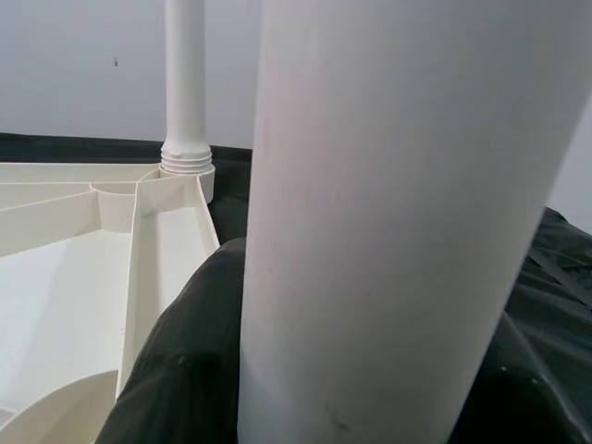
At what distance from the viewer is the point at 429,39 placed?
4.3cm

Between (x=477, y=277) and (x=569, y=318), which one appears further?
(x=569, y=318)

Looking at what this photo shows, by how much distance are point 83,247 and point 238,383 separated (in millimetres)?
267

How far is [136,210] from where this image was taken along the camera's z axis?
0.977 feet

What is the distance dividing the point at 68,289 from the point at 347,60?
9.58 inches

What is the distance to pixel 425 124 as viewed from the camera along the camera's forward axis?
4.6cm

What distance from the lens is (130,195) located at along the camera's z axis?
0.318 metres

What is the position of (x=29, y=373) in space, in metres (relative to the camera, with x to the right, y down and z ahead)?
(-0.120, 0.070, 0.167)

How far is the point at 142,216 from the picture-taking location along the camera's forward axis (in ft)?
1.038

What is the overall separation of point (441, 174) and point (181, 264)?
236 millimetres

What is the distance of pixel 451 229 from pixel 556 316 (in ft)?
0.927

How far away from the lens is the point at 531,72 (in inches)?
1.70

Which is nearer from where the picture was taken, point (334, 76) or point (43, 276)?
point (334, 76)

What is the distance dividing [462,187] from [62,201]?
0.316m

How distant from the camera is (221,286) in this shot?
6.5 centimetres

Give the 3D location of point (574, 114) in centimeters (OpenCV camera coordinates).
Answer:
(3.5, -1.3, 4.6)

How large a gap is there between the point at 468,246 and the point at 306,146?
26mm

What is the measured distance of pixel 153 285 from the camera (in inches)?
9.19

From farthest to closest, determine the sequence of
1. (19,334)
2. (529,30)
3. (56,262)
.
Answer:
1. (56,262)
2. (19,334)
3. (529,30)

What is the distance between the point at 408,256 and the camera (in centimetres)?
5.1

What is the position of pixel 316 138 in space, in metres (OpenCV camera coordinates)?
(0.003, -0.011, 0.050)

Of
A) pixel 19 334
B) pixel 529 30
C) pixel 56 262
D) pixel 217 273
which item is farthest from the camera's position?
pixel 56 262

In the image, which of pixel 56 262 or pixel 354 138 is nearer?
pixel 354 138
